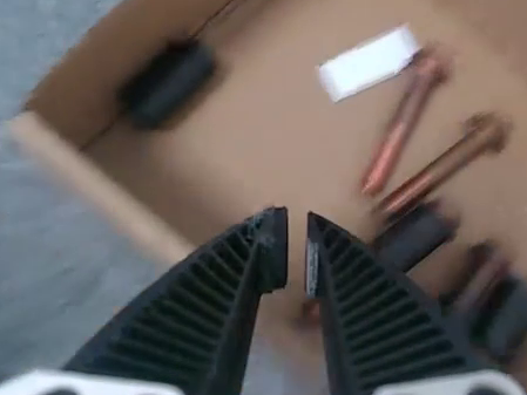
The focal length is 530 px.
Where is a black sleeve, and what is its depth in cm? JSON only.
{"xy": [167, 81], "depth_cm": 19.3}
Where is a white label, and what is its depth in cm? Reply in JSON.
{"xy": [369, 62], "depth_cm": 24.2}
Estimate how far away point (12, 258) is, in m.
0.179
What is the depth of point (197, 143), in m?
0.208
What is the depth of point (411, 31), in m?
0.257
